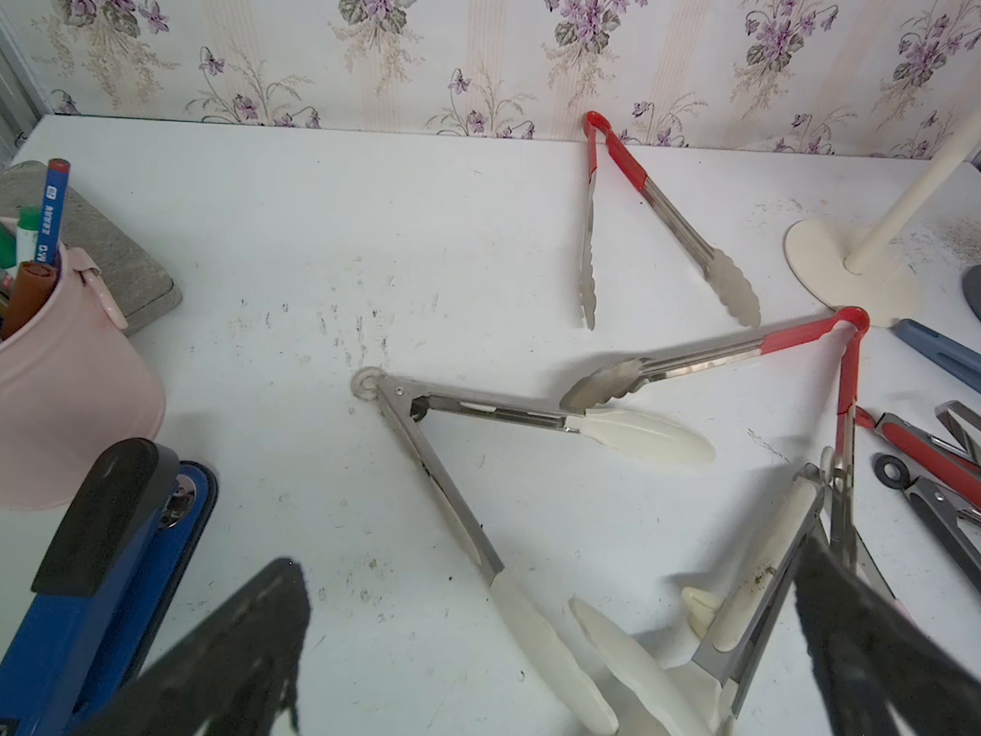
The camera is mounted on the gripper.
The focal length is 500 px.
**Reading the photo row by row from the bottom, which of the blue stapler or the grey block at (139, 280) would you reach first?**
The blue stapler.

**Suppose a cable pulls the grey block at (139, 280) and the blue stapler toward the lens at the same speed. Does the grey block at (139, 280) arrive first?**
No.

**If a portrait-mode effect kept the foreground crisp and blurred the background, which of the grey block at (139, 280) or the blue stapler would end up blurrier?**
The grey block.

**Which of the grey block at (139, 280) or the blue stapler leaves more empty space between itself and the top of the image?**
The blue stapler.

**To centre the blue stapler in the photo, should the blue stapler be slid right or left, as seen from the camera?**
Right.

